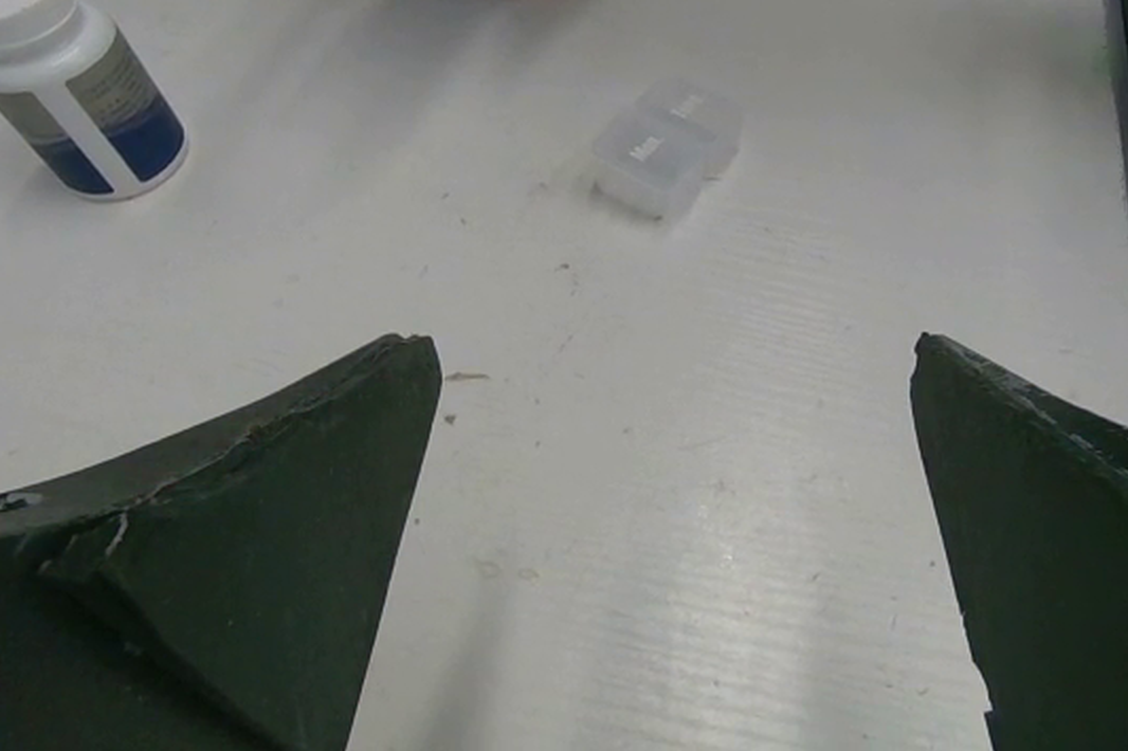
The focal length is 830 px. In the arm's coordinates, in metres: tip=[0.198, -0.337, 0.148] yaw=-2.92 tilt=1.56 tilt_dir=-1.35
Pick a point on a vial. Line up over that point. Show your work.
Vial: at (70, 83)
Going straight down, the gripper lands at: (678, 583)
Error right in the image: about -0.219 m
Error up in the image: about 0.152 m
Image right, in the arm's axes = (cos(yaw), sin(yaw)) = (cos(-2.92), sin(-2.92)) = (-0.976, -0.220)
Image up, in the arm's axes = (-sin(yaw), cos(yaw)) = (0.220, -0.976)
Move = error right * image right + error up * image up = -0.219 * (-0.976, -0.220) + 0.152 * (0.220, -0.976) = (0.247, -0.100) m
Goal = tip + move = (0.198, -0.337) + (0.247, -0.100) = (0.445, -0.437) m
Length of the move = sqrt(0.247^2 + (-0.100)^2) = 0.266 m
Lined up already (within 0.02 m)? 0.266 >= 0.02, so no
